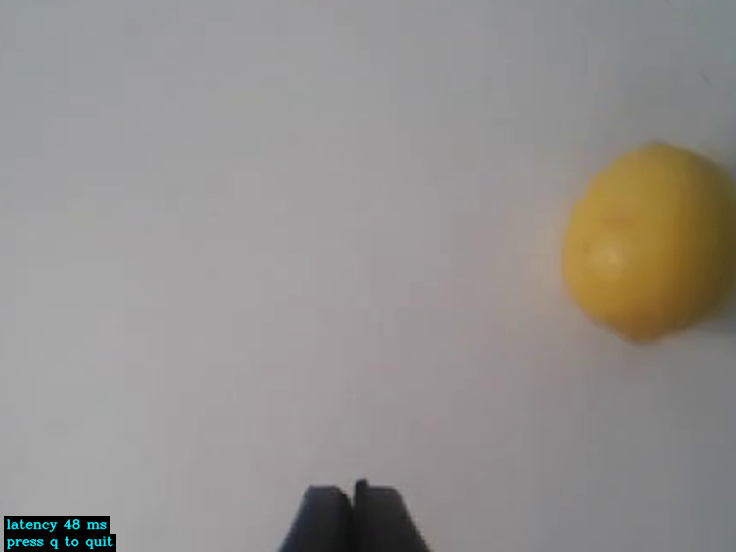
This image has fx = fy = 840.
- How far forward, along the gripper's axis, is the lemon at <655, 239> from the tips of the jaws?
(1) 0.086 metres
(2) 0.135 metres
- (2) 0.135 metres
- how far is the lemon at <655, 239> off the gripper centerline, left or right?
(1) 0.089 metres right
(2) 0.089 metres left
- (1) 0.089 metres right
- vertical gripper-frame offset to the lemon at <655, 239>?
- 0.010 metres up
